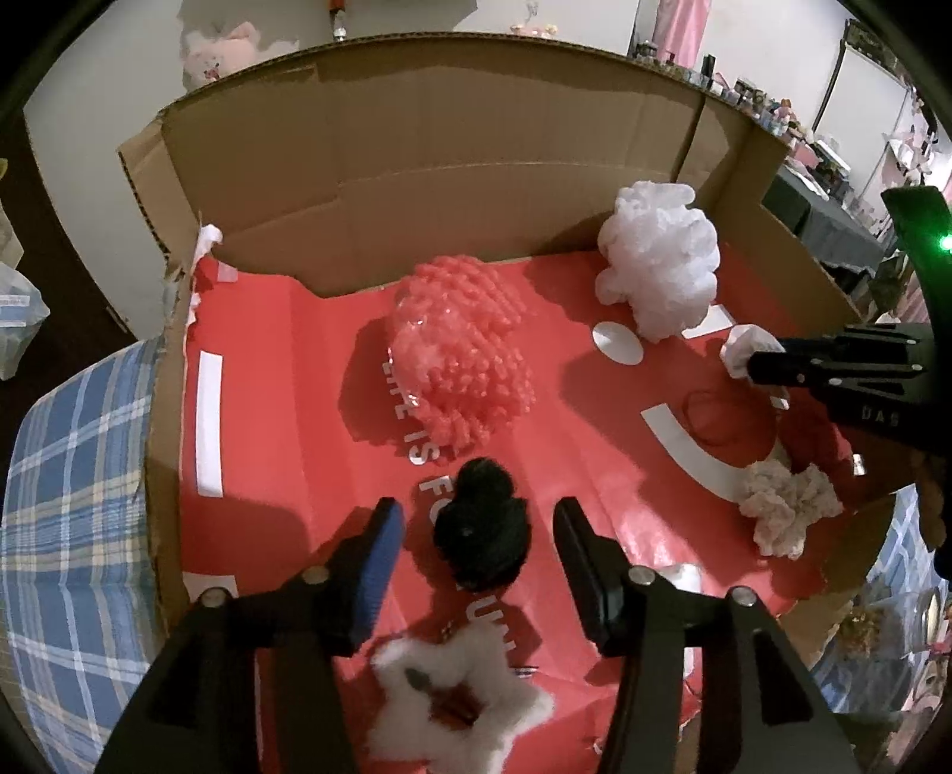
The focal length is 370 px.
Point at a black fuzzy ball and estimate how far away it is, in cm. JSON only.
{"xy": [482, 536], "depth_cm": 10.7}
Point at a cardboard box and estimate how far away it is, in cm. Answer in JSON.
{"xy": [416, 179], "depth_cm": 14.5}
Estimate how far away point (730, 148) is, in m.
0.160
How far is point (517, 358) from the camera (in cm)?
13.0
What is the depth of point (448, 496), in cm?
14.3
